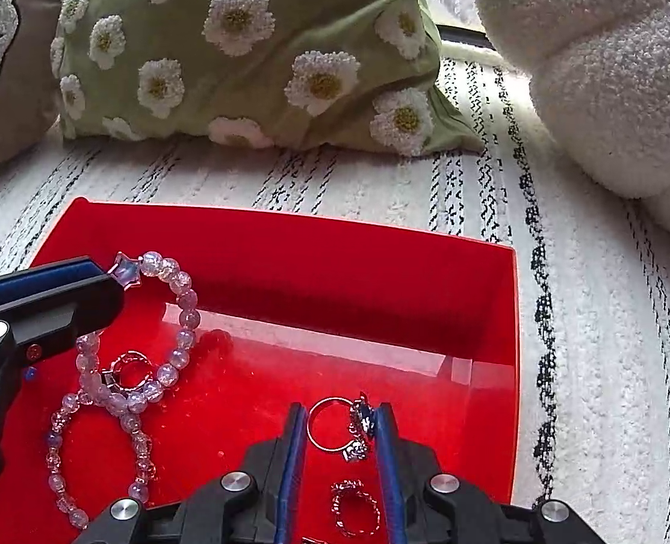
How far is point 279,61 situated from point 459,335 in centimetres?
18.3

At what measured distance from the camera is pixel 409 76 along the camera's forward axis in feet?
0.71

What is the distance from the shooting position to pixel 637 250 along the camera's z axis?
0.19m

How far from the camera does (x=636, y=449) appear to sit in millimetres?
121

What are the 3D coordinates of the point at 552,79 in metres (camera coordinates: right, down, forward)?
(0.139, -0.130, 0.187)

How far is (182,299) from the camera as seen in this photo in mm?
157

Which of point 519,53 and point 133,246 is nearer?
point 133,246

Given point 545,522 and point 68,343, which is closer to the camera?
point 545,522

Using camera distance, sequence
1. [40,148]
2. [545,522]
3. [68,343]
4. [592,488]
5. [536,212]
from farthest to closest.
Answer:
[40,148]
[536,212]
[592,488]
[68,343]
[545,522]

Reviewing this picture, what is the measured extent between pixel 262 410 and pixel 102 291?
0.08 metres

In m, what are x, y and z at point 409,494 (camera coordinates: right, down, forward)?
(0.017, 0.050, 0.071)

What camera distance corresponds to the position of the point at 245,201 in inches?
8.83

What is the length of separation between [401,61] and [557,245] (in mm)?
148

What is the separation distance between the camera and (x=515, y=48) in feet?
0.68

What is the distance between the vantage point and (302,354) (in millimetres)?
162

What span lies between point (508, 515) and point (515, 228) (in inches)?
6.85

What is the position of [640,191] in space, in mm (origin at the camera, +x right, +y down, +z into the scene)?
(207, -63, 186)

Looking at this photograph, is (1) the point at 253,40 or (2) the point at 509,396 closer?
(2) the point at 509,396

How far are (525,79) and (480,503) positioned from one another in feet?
1.32

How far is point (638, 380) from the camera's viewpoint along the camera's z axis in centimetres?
14.2

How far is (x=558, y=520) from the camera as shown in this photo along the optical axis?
54mm

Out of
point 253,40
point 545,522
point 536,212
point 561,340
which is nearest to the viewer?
point 545,522

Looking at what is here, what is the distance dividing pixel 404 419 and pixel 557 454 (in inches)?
2.91
